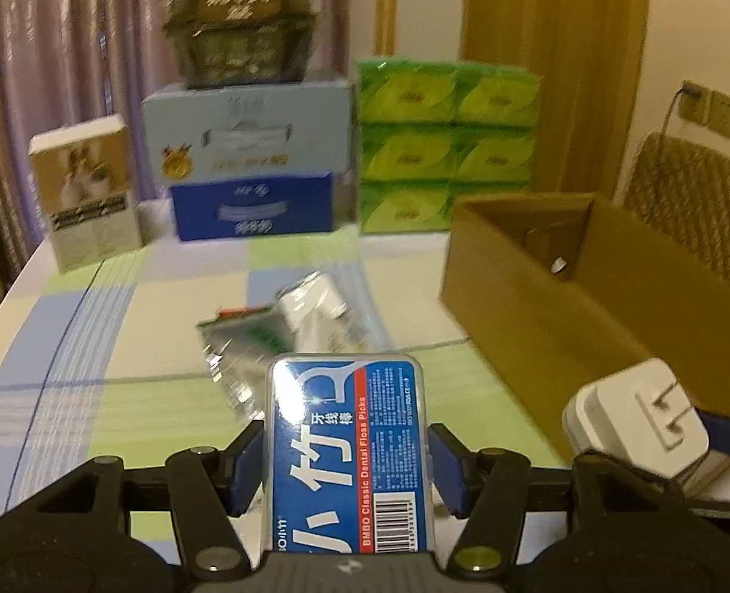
(1) Is the chair at 710,211 more in the foreground than the blue dental floss pick box at 347,450?
Solution: nope
(2) How much more distant from the viewpoint is the small white box at 85,199 than the plug adapter at 639,420?
Solution: approximately 33.0 cm
(3) In this picture, how far from the camera is the silver foil pouch at 240,348?
Solution: approximately 35.6 cm
(4) Which would the camera see as farther away: point 553,417 or the checked tablecloth at 74,360?
Solution: the checked tablecloth at 74,360
(5) Now find how far point 206,549 is from the blue dental floss pick box at 347,450.
Solution: approximately 7.3 cm
